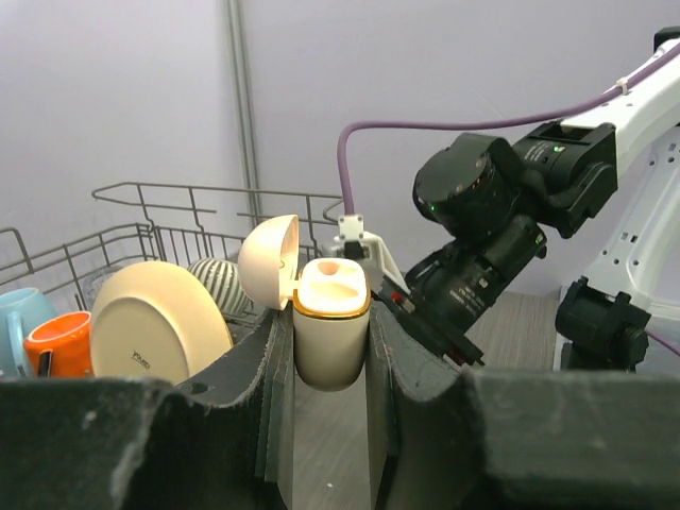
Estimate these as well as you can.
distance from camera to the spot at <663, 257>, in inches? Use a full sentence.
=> The distance between the lens and the spot at <663, 257> is 18 inches.
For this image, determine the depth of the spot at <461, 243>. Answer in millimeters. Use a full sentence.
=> The spot at <461, 243> has a depth from the camera of 329 millimeters.
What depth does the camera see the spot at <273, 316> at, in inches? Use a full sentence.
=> The spot at <273, 316> lies at roughly 5 inches from the camera.
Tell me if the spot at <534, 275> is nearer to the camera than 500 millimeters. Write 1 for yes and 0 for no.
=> 0
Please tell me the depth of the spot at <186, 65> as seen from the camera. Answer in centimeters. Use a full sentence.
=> The z-distance from the camera to the spot at <186, 65> is 83 centimeters.
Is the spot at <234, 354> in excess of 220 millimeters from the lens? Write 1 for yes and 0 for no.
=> 0
